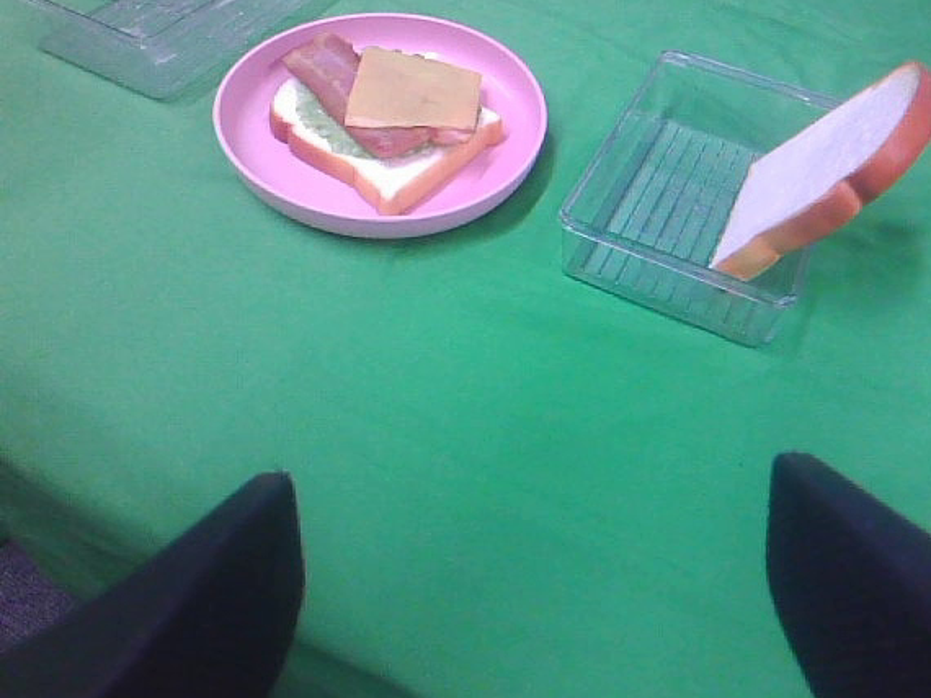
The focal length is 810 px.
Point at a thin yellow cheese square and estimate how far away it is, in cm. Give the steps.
Pixel: (400, 90)
Endpoints: (351, 87), (480, 90)
Size in pixels = √((480 - 351)² + (90 - 87)²) = 129 px
Physical size ≈ 8.2 cm
Distance from the camera = focal length · physical size / size in pixels = 810 · 8.2 / 129 = 51.5 cm
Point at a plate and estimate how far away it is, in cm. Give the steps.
Pixel: (311, 196)
Endpoints: (214, 125), (546, 125)
Size in pixels = 546 - 214 = 332 px
Physical size ≈ 20.1 cm
Distance from the camera = focal length · physical size / size in pixels = 810 · 20.1 / 332 = 49.0 cm
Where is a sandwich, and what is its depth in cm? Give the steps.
Pixel: (389, 123)
Endpoints: (273, 97), (476, 155)
Size in pixels = √((476 - 273)² + (155 - 97)²) = 211 px
Physical size ≈ 13.3 cm
Distance from the camera = focal length · physical size / size in pixels = 810 · 13.3 / 211 = 51.1 cm
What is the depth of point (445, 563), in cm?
36.0
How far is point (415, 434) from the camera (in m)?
0.399
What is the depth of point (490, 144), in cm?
53.3
